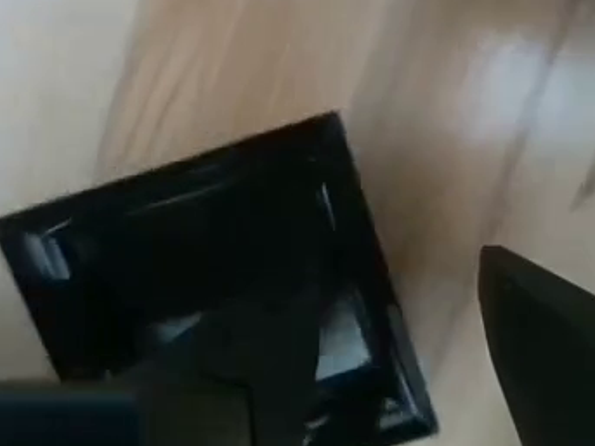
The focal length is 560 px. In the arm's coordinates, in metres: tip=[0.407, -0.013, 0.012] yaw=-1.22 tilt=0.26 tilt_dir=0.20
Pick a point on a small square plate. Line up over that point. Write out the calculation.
Small square plate: pixel (191, 264)
Going straight down, the gripper lands at: (401, 260)
Offset right in the picture ≈ -0.041 m
Offset up in the picture ≈ 0.000 m
Picture right, in the arm's axes = (cos(yaw), sin(yaw)) = (cos(-1.22), sin(-1.22)) = (0.344, -0.939)
Picture up, in the arm's axes = (-sin(yaw), cos(yaw)) = (0.939, 0.344)
Move = offset right × picture right + offset up × picture up = -0.041 × (0.344, -0.939) + 0.000 × (0.939, 0.344) = (-0.014, 0.038) m
Goal = tip + move = (0.407, -0.013) + (-0.014, 0.038) = (0.393, 0.025) m
Distance to move = √((-0.014)² + 0.038²) = 0.040 m
Lined up before moving (within 0.02 m)? 0.040 ≥ 0.02, so no
